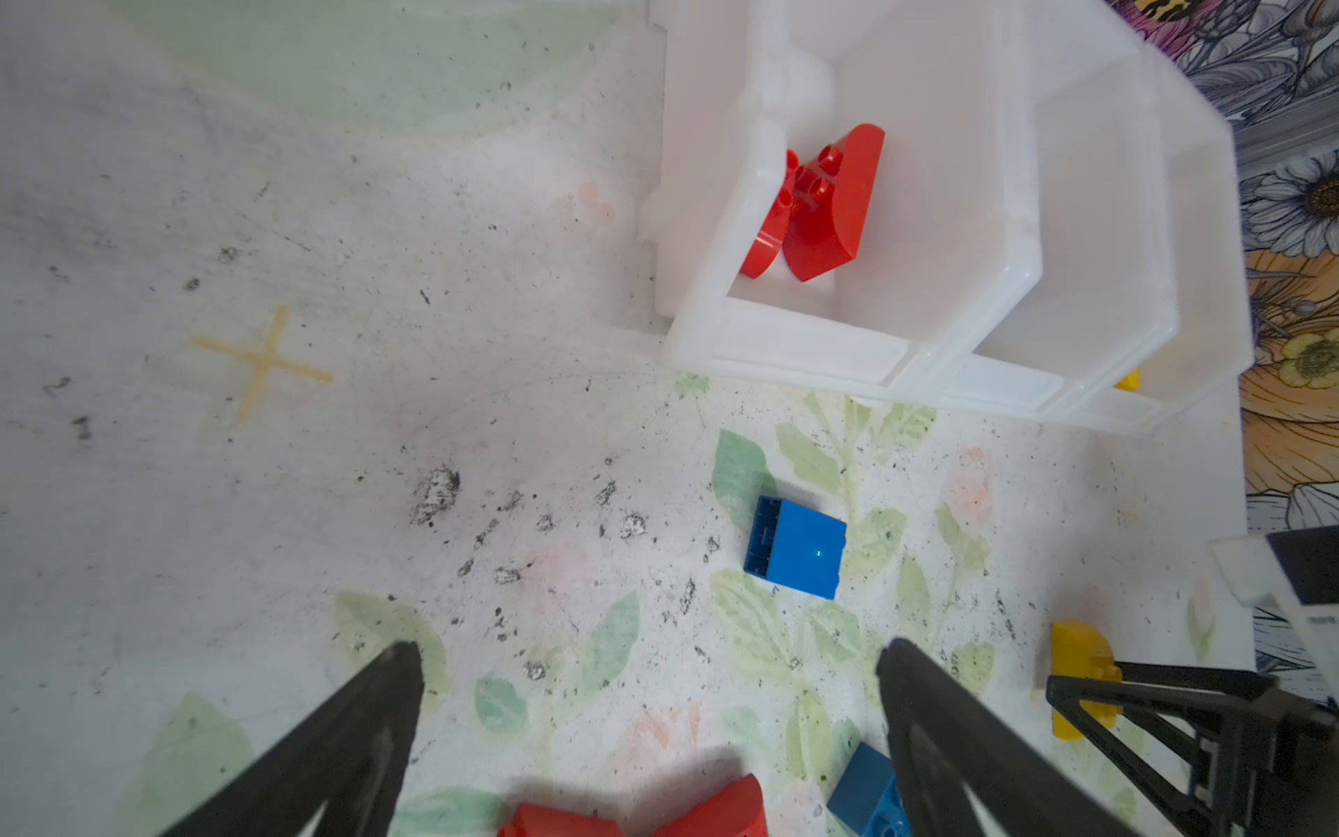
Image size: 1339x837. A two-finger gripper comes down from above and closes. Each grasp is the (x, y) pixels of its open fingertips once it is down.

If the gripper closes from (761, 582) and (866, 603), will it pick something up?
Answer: No

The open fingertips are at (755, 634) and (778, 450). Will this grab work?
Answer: Yes

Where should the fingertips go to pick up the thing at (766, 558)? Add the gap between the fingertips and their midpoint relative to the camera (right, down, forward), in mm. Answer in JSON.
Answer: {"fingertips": [[773, 624], [803, 471]], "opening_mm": 61, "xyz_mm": [57, 56, 201]}

